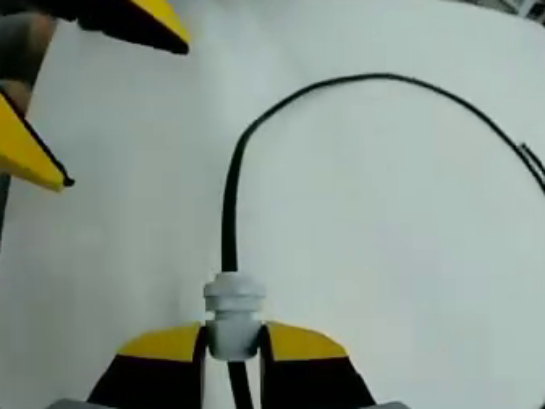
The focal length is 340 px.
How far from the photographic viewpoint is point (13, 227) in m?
0.22

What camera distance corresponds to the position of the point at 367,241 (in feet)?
0.85

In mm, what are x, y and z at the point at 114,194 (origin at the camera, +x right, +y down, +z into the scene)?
(-124, -6, 250)

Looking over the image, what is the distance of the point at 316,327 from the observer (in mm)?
222

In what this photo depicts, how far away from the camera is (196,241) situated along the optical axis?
241 millimetres

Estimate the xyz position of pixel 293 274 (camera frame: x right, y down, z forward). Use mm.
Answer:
(16, 49, 239)

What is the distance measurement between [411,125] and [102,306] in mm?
330

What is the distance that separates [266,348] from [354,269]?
16.0 centimetres

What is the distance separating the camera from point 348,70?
37.4cm

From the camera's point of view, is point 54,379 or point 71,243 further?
point 71,243

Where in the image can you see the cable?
[233, 181]

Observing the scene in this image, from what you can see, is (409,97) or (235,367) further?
(409,97)

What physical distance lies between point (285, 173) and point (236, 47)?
186mm

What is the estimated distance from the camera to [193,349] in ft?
0.29

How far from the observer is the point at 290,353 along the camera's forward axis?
0.303ft

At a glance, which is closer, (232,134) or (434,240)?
(434,240)

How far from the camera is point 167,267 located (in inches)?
8.96

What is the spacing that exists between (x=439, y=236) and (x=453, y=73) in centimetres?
27.5
